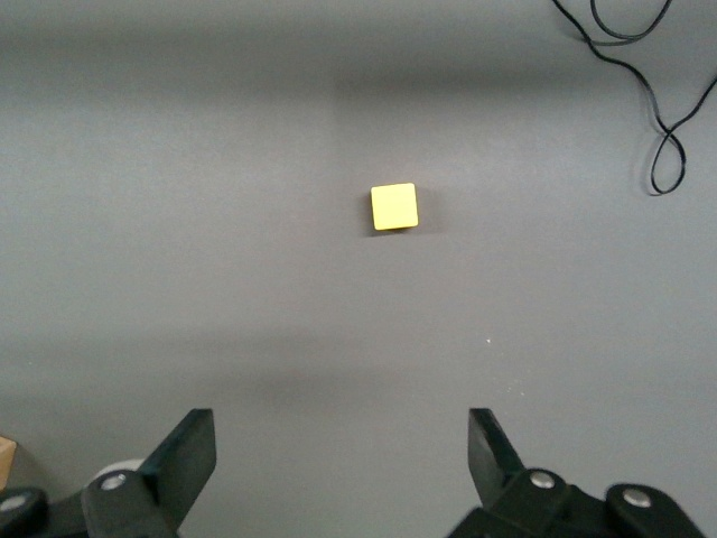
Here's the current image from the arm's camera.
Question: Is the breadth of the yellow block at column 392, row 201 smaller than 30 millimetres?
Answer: No.

